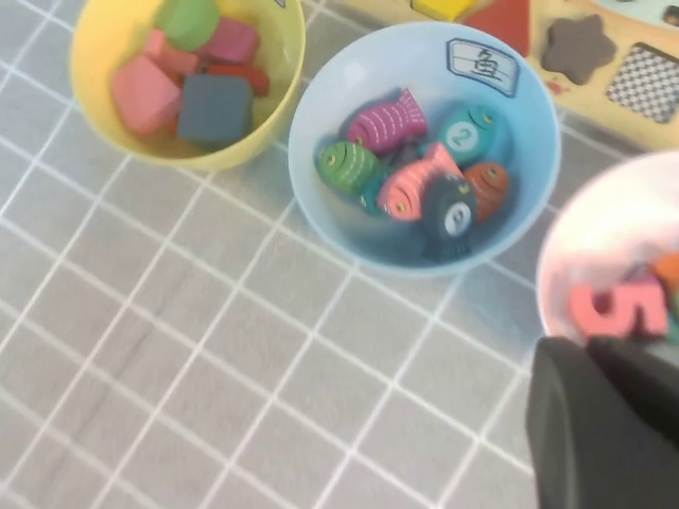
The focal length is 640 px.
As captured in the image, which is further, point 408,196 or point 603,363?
point 408,196

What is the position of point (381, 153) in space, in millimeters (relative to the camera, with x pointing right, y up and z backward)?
(26, 56, -330)

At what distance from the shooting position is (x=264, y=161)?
1.151 feet

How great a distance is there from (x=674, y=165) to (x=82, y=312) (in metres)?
0.302

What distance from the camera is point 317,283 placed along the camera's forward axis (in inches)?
13.15

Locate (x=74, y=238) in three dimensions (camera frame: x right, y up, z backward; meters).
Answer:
(-0.144, 0.013, -0.362)

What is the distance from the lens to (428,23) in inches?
11.83

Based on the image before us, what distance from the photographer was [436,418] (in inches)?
12.31

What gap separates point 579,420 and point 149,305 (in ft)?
0.965

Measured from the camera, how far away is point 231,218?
348mm

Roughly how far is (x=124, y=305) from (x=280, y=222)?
97 millimetres

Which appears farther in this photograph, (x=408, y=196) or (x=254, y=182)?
(x=254, y=182)

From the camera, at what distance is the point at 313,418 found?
0.322 m

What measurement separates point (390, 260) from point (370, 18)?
0.140 metres

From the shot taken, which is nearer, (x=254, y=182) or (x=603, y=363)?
(x=603, y=363)

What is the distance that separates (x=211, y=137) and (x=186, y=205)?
0.180 ft

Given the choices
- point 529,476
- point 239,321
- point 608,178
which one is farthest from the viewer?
point 239,321

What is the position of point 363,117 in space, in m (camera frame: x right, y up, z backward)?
(0.017, 0.074, -0.327)

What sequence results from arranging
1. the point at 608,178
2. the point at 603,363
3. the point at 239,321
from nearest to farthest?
the point at 603,363 < the point at 608,178 < the point at 239,321

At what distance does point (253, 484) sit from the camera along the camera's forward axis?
0.321 meters

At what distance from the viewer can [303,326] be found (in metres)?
0.332

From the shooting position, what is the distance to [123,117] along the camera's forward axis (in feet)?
1.110

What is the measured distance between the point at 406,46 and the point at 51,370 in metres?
0.252
